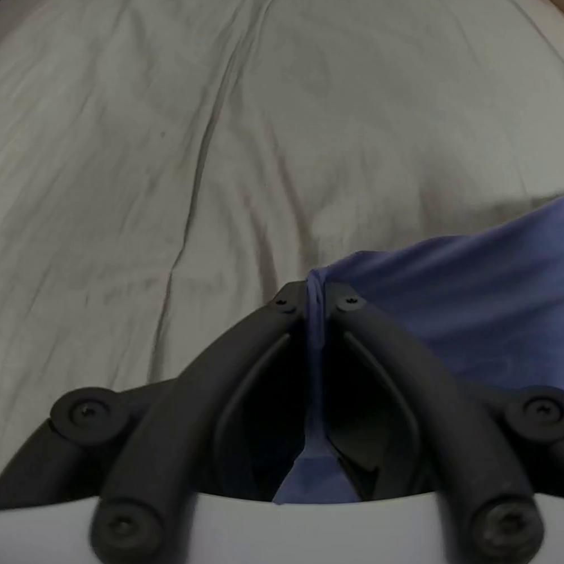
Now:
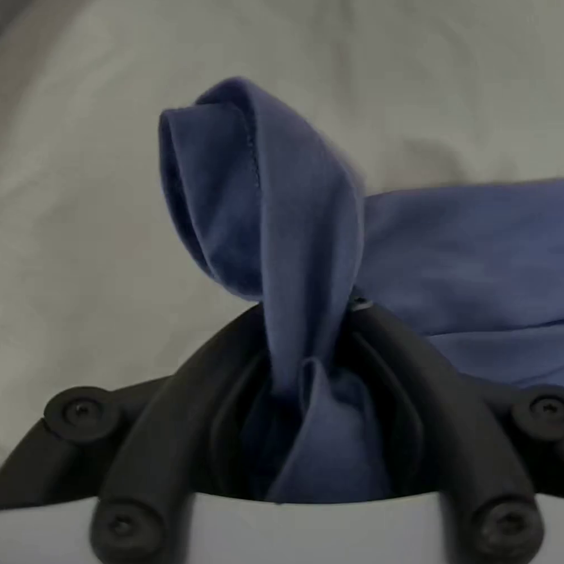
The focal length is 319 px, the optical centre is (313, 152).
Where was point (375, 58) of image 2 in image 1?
[259, 173]
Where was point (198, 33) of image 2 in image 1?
[52, 138]
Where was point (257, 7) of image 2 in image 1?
[122, 97]
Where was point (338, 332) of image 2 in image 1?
on the gripper
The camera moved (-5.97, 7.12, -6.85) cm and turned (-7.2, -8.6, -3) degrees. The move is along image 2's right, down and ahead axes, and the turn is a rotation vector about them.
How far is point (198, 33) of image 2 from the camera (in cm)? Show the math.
Same point in image 1: (52, 138)
Lens distortion: too large to triangulate
Estimated depth ≈ 29.3 cm
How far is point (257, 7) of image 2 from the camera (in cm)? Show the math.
Same point in image 1: (122, 97)
Lens distortion: too large to triangulate
Estimated depth ≈ 31.5 cm
